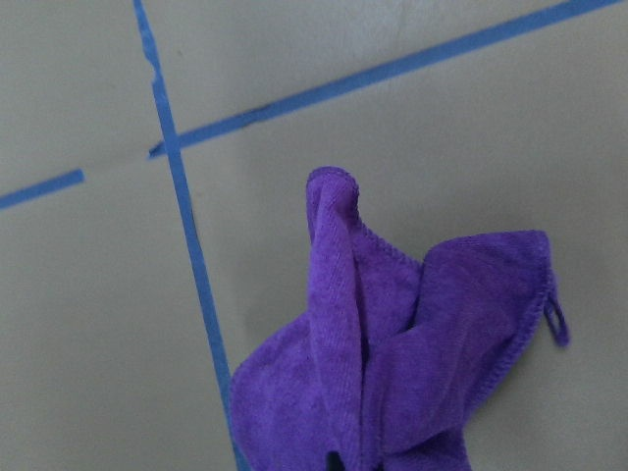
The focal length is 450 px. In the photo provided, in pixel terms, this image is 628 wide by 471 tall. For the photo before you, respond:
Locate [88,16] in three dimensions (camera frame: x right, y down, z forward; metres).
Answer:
(-0.162, -0.156, 0.323)

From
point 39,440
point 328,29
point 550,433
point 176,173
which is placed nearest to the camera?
point 550,433

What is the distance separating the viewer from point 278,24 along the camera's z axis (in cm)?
29.1

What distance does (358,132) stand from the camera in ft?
0.92

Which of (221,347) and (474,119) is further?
(221,347)

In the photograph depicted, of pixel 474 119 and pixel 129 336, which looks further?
pixel 129 336

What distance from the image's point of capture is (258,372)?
23.2 cm

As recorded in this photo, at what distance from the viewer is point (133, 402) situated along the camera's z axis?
0.31 m

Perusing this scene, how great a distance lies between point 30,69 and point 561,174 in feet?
1.21

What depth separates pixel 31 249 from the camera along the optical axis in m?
0.33

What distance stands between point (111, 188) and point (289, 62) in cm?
15.1

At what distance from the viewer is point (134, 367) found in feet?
1.02

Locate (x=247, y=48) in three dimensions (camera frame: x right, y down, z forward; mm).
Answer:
(-44, -121, 296)

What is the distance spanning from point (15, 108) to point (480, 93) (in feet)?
1.08

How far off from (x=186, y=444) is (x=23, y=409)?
0.436 ft

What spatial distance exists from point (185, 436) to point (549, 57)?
0.32 m

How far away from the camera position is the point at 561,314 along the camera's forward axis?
25.1 cm

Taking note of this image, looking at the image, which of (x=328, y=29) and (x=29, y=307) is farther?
(x=29, y=307)

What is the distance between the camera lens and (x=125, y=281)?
0.32m

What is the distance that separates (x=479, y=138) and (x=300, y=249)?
0.12 metres

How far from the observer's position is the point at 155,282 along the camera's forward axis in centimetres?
30.9

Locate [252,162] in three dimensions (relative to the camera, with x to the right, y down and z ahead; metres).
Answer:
(-0.041, -0.047, 0.295)

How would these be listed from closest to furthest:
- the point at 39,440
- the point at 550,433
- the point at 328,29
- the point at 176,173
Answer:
1. the point at 550,433
2. the point at 328,29
3. the point at 176,173
4. the point at 39,440
